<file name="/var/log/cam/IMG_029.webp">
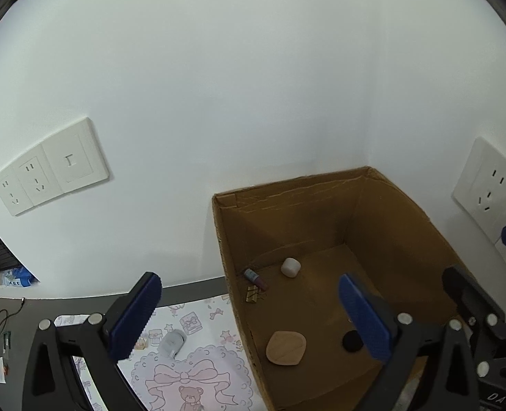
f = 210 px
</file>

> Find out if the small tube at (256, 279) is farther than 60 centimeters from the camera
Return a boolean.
False
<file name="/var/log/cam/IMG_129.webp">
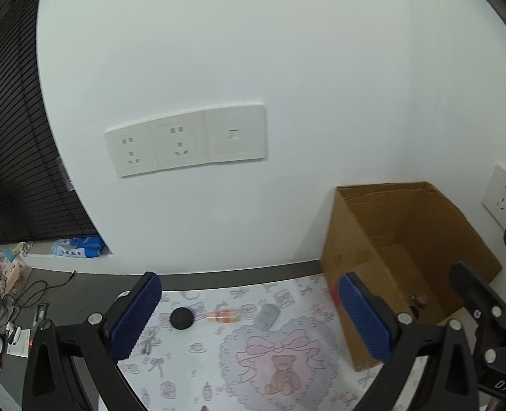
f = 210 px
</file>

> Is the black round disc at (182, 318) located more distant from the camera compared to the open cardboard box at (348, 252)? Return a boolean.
True
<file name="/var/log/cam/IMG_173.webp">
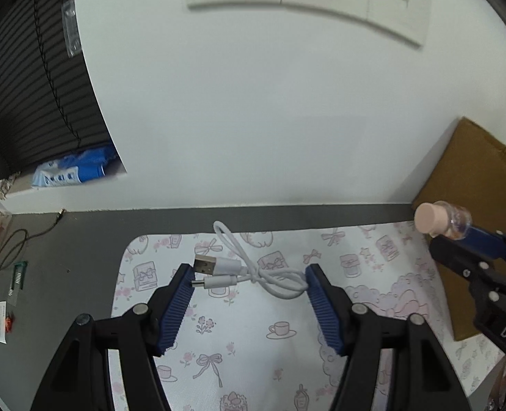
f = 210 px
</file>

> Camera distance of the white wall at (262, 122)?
~22.6 centimeters
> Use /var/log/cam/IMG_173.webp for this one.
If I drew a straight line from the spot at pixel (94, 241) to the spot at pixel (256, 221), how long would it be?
~28.5 centimeters
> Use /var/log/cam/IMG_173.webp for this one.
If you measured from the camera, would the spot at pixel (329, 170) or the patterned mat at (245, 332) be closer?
The patterned mat at (245, 332)
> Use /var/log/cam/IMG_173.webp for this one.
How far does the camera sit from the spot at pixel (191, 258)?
~27.8 centimeters
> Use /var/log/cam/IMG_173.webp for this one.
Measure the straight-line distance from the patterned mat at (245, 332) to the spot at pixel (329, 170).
~24.1 centimeters
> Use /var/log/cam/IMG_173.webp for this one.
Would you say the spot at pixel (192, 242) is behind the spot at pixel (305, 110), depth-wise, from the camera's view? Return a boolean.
True
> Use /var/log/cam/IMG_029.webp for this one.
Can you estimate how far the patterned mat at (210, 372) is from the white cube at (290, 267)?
~24.7 centimeters
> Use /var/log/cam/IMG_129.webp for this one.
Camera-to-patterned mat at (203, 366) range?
~30.4 centimeters
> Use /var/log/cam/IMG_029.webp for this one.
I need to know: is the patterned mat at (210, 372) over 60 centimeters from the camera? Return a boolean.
False
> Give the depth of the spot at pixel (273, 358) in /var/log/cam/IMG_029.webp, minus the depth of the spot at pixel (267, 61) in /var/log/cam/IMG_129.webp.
3.7 centimeters
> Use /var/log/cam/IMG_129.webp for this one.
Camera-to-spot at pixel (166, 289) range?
~44.9 centimeters
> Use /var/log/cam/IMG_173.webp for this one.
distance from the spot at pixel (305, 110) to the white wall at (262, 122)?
~5.1 centimeters
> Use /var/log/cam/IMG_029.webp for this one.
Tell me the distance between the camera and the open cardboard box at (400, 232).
~27.6 centimeters
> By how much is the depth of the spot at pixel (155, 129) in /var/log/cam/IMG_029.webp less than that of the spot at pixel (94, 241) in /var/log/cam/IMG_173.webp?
7.8 centimeters
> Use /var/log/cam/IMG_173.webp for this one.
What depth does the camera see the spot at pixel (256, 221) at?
~31.9 centimeters
